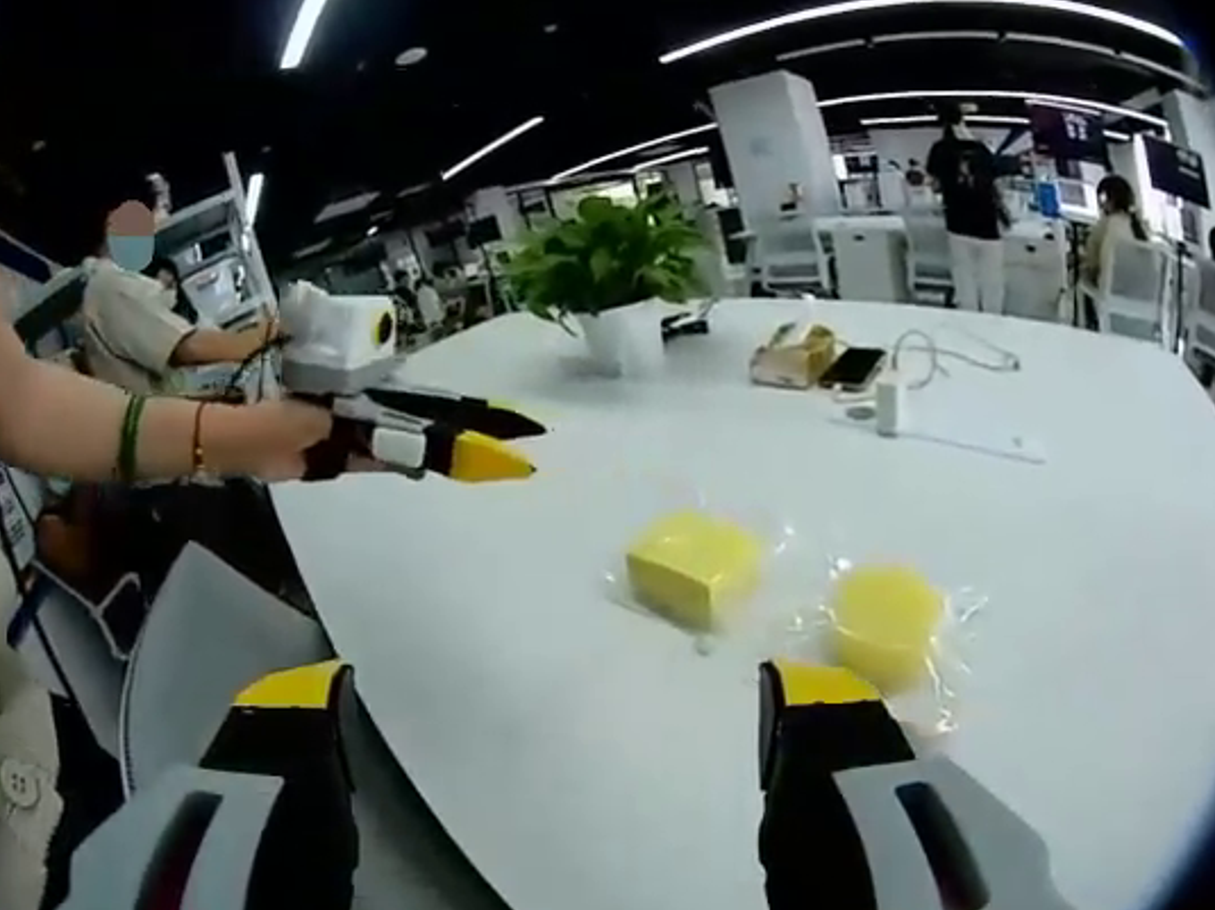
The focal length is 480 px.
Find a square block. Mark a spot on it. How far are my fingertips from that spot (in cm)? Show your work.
Where the fingertips would meet: at (594, 655), depth ≈ 12.8 cm
Square block: at (696, 568), depth ≈ 32.9 cm
Forward = object depth - fingertip depth = 32.9 - 12.8 = 20.1 cm
Right of the fingertips ≈ 9.1 cm
Down from the fingertips ≈ 2.3 cm
Straight-line distance = √(forward² + right² + down²) = √(20.1² + 9.1² + 2.3²) = 22.2 cm
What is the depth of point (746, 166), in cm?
428.8
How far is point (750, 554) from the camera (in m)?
0.331
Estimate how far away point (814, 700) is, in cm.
8.0
